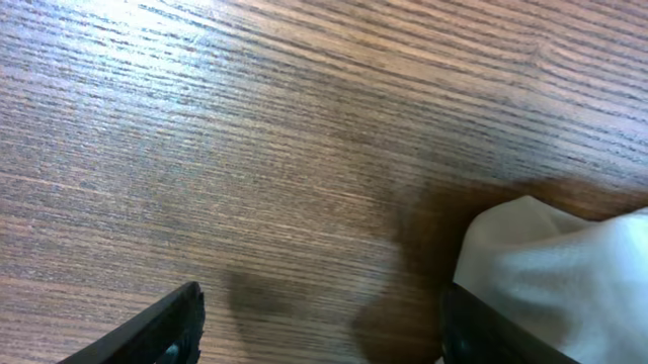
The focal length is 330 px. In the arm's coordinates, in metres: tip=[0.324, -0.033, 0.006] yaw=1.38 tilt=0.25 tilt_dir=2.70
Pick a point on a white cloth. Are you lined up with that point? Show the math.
White cloth: pixel (552, 267)
Where the gripper would land: (318, 269)
Error right in the image ≈ 0.083 m
Error up in the image ≈ 0.000 m
Image right, in the arm's axes = (cos(yaw), sin(yaw)) = (cos(1.38), sin(1.38)) = (0.190, 0.982)
Image up, in the arm's axes = (-sin(yaw), cos(yaw)) = (-0.982, 0.190)
Move = error right * image right + error up * image up = 0.083 * (0.190, 0.982) + 0.000 * (-0.982, 0.190) = (0.016, 0.082) m
Goal = tip + move = (0.324, -0.033) + (0.016, 0.082) = (0.340, 0.049) m
Length of the move = sqrt(0.016^2 + 0.082^2) = 0.084 m
Lined up (within 0.02 m)? 0.084 >= 0.02, so no
